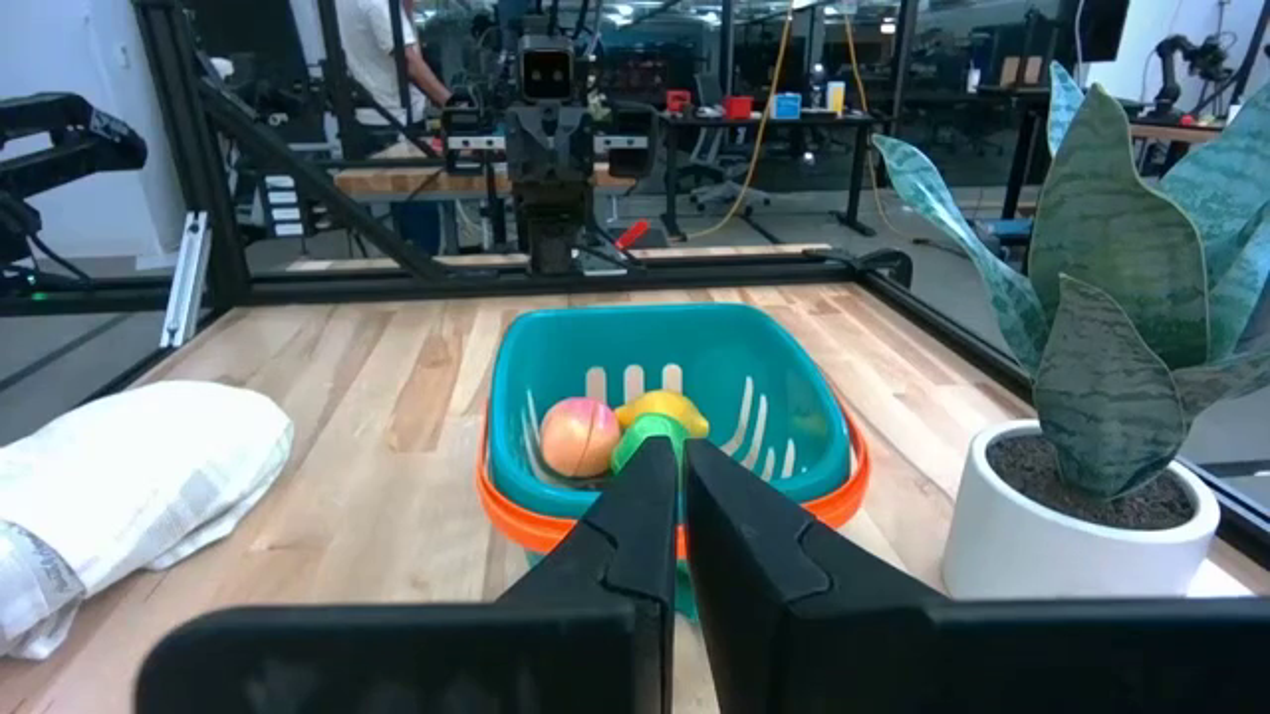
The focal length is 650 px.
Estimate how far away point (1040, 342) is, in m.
0.338
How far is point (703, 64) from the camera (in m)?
3.706
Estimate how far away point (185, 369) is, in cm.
69.1
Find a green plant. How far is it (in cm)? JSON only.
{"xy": [1122, 324], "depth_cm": 27.8}
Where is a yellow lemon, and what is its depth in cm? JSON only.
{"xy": [659, 403], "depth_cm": 50.5}
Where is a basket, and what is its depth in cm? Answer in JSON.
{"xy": [707, 350], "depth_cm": 53.5}
